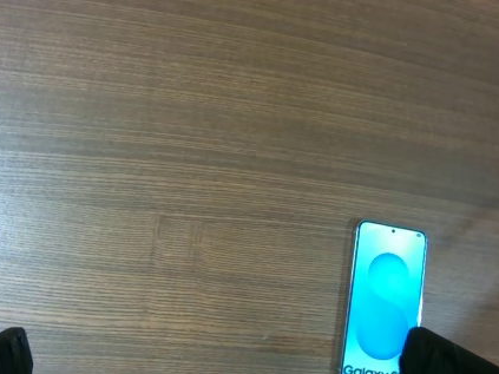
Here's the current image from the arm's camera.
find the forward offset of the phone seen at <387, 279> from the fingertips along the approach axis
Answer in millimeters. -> 214 mm.
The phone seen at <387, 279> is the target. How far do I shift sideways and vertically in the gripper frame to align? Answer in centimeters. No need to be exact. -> It's 15 cm to the right and 13 cm down in the gripper's frame.
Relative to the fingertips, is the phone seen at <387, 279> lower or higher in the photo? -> The phone seen at <387, 279> is higher in the photo.
